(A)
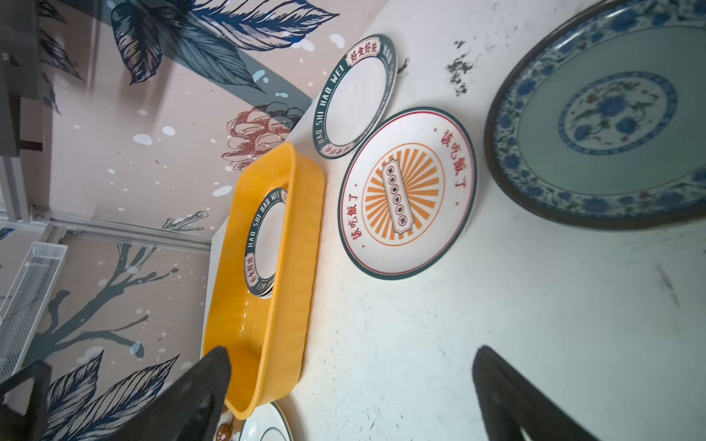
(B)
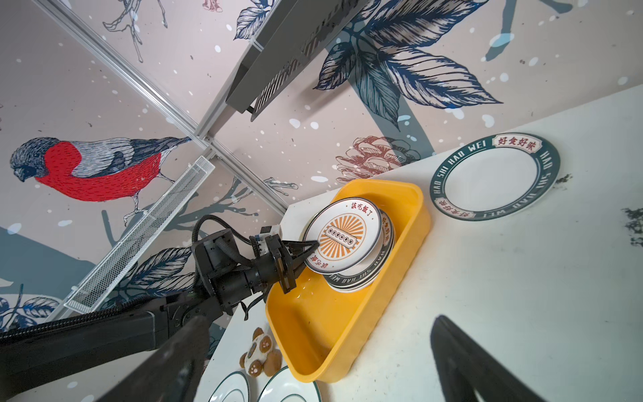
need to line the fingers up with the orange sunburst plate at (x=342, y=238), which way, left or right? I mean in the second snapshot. right
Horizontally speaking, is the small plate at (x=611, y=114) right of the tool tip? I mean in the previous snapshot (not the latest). yes
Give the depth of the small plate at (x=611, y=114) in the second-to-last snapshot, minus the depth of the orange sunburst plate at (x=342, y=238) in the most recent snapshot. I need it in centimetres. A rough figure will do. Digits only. -30
